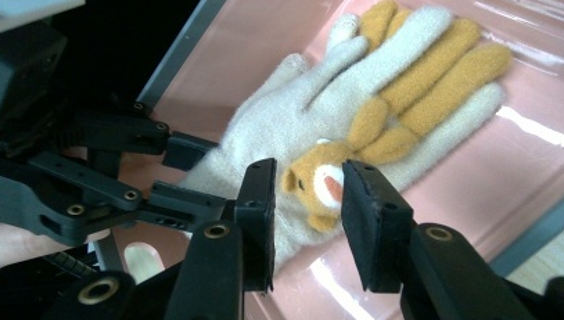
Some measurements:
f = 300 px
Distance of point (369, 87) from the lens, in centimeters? approximately 16.8 centimeters
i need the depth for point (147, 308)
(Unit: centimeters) approximately 6.0 centimeters
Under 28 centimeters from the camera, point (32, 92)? yes
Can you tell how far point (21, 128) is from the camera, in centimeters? approximately 13.7 centimeters
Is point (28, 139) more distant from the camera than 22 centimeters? no
